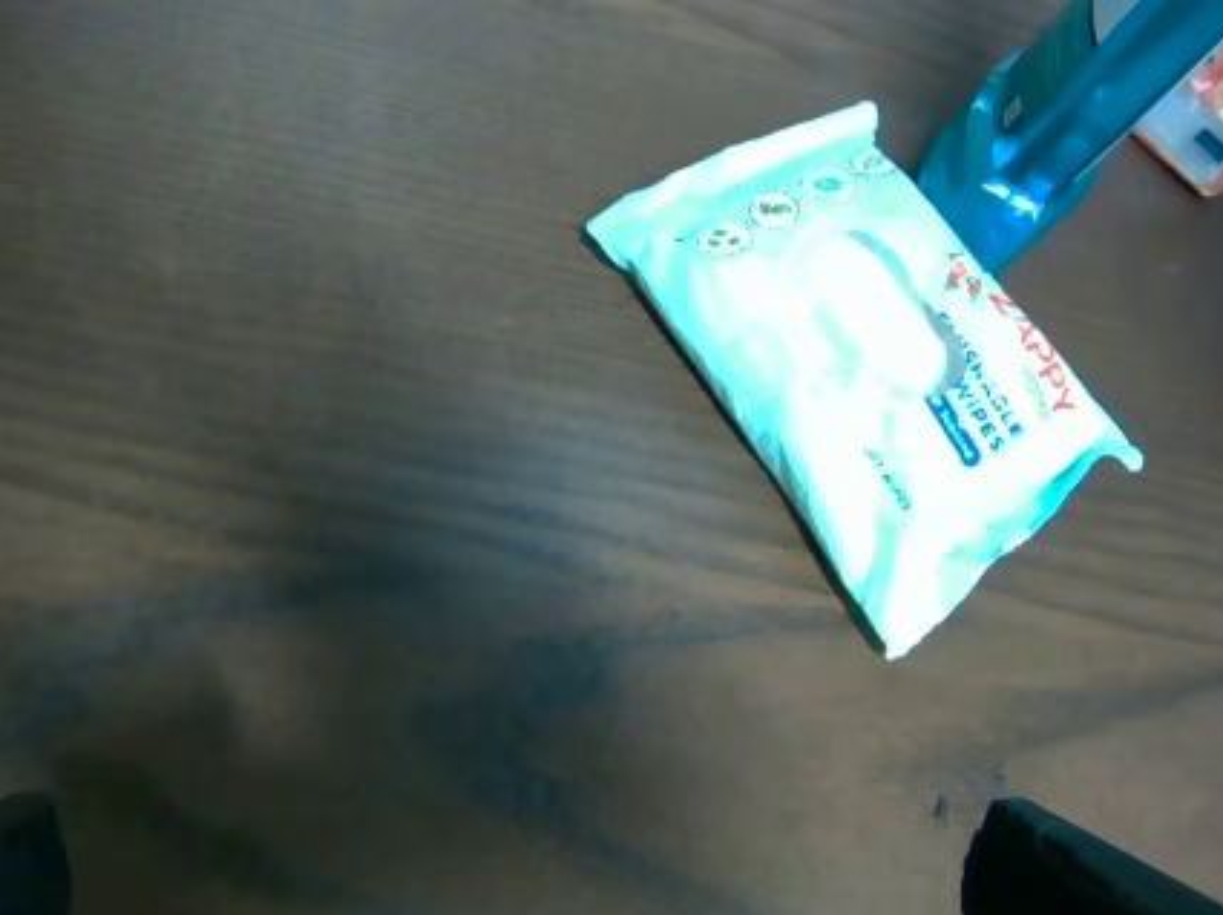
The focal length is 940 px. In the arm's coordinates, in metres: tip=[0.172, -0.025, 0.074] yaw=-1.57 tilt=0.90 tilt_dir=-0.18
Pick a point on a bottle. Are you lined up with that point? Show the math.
Bottle: pixel (1063, 99)
Going straight down, the gripper lands at: (396, 892)
Offset right in the image: about 0.147 m
Offset up in the image: about 0.181 m
Image right, in the arm's axes = (cos(yaw), sin(yaw)) = (cos(-1.57), sin(-1.57)) = (0.001, -1.000)
Image up, in the arm's axes = (-sin(yaw), cos(yaw)) = (1.000, 0.001)
Move = offset right * image right + offset up * image up = 0.147 * (0.001, -1.000) + 0.181 * (1.000, 0.001) = (0.181, -0.147) m
Goal = tip + move = (0.172, -0.025) + (0.181, -0.147) = (0.353, -0.172) m
Length of the move = sqrt(0.181^2 + (-0.147)^2) = 0.233 m
Lined up (within 0.02 m)? 0.233 >= 0.02, so no
